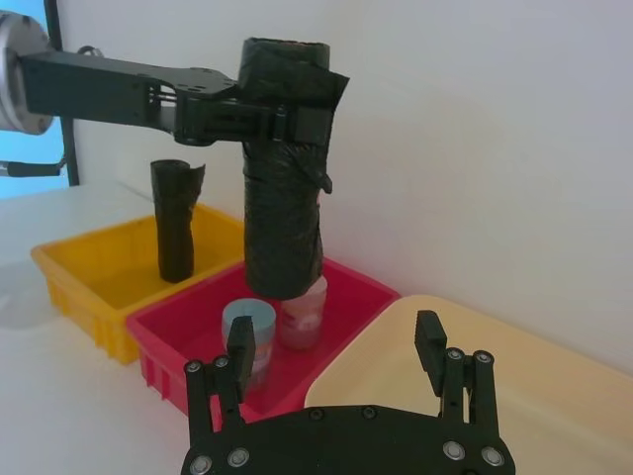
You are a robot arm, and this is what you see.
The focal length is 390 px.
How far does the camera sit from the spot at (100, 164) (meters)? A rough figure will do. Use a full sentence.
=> The distance from the camera to the spot at (100, 164) is 0.86 meters.
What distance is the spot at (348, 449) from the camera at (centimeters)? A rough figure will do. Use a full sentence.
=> Along the camera's viewing axis, the spot at (348, 449) is 10 centimeters out.
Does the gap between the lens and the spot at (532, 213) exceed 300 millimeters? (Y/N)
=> Y.
